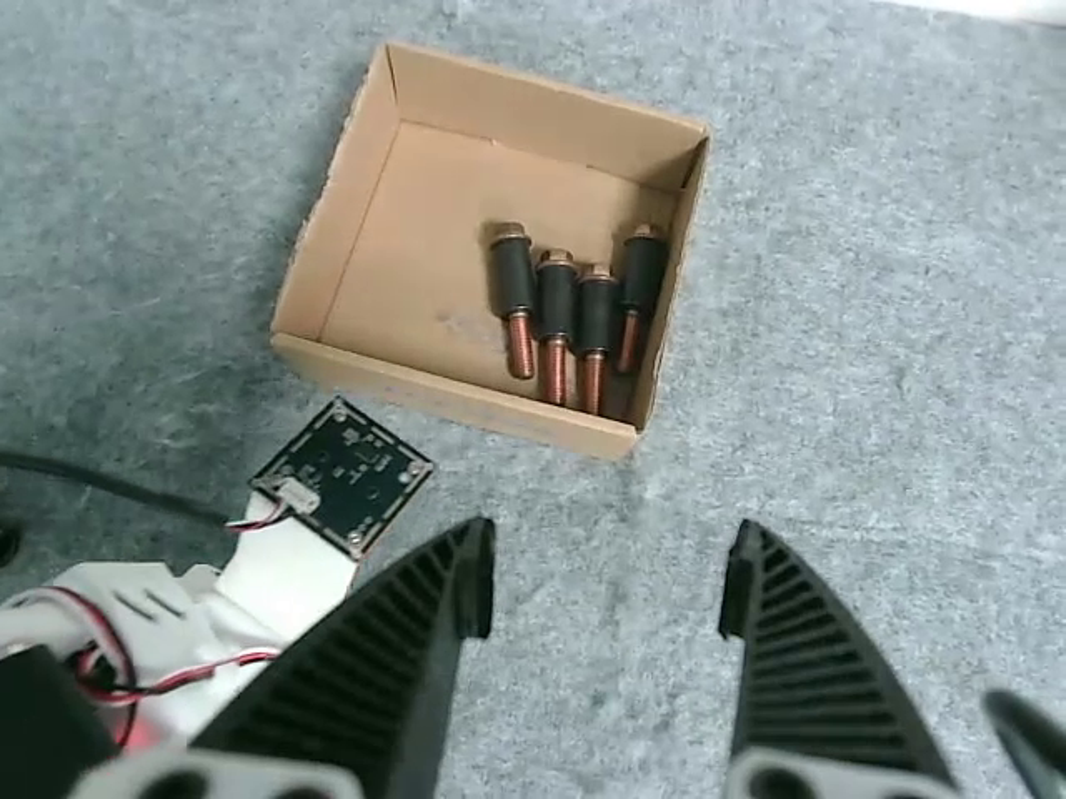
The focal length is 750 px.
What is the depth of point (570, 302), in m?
0.349
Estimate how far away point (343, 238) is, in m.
0.350
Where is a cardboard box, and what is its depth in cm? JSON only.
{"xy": [457, 145], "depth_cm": 38.5}
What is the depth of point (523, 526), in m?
0.332
